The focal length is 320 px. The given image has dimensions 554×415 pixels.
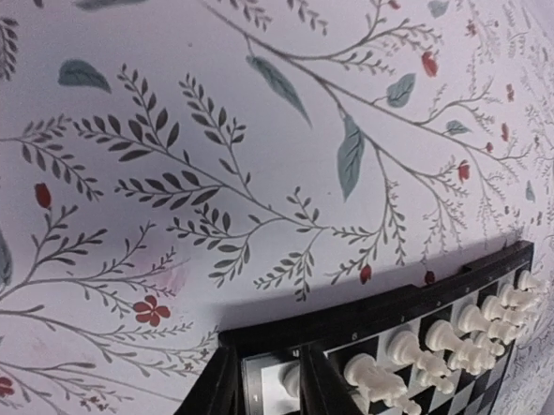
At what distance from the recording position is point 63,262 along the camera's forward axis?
0.10 metres

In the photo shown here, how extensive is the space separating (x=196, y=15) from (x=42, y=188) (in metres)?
0.09

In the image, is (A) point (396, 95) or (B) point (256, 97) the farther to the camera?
(A) point (396, 95)

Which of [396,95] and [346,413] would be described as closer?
[346,413]

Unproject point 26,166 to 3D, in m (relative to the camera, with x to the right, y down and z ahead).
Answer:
(-0.095, -0.015, 0.095)

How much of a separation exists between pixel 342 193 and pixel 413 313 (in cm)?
8.0

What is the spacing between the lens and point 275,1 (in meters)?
0.13

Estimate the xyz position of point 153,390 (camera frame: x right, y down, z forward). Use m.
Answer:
(-0.057, 0.085, 0.125)

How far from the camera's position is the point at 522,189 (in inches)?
9.22

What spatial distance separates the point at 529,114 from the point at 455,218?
0.16 metres

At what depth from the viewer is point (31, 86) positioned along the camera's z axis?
9.2cm

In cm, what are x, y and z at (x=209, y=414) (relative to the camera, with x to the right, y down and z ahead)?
(-1.5, 4.7, 6.1)

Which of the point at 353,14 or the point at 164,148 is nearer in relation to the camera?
the point at 164,148

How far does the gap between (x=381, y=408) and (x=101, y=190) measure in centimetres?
19.2

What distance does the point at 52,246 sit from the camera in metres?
0.10

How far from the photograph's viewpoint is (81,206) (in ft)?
0.35

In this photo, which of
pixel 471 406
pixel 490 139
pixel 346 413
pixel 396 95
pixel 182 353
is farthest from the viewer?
pixel 471 406

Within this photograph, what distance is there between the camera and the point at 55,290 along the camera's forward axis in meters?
0.10

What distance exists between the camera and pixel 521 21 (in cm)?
22.6

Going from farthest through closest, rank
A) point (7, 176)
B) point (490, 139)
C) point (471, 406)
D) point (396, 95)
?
point (471, 406) → point (490, 139) → point (396, 95) → point (7, 176)

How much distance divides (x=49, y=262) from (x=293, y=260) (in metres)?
0.11

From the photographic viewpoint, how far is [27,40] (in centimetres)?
8.7

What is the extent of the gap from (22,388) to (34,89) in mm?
133
